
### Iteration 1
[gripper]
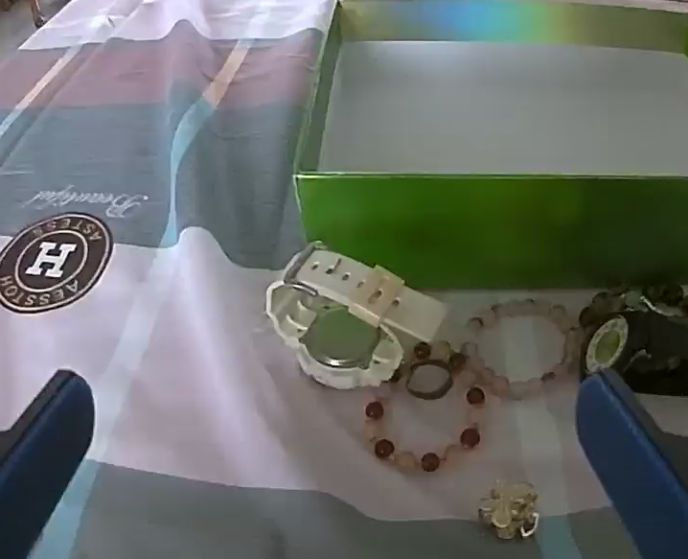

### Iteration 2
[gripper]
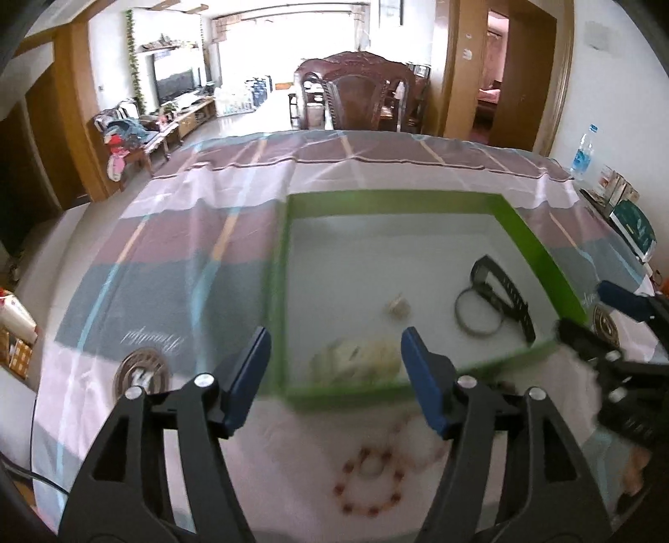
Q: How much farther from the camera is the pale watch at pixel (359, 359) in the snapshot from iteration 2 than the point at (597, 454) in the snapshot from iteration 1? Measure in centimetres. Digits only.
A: 5.7
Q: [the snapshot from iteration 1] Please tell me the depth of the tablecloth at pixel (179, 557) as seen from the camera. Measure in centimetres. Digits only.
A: 20.6
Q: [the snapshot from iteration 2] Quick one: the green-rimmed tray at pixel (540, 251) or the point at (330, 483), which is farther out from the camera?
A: green-rimmed tray at pixel (540, 251)
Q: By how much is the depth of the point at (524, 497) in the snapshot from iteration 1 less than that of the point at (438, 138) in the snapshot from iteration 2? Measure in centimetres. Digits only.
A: 40.2
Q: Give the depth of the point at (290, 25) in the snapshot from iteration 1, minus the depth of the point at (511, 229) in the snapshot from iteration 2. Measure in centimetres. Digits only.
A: 24.2
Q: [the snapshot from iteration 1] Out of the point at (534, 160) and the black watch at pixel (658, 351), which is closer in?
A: black watch at pixel (658, 351)
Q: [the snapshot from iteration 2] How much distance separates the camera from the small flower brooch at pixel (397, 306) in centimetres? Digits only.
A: 24.5
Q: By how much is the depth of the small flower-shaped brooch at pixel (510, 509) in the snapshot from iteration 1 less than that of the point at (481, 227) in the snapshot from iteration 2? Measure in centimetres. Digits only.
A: 10.0
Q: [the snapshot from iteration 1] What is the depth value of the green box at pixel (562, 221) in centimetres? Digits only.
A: 25.0
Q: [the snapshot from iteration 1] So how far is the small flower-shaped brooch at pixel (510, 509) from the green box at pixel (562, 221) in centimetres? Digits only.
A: 12.5
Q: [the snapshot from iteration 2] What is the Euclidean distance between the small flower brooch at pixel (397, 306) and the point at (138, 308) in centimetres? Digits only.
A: 30.0
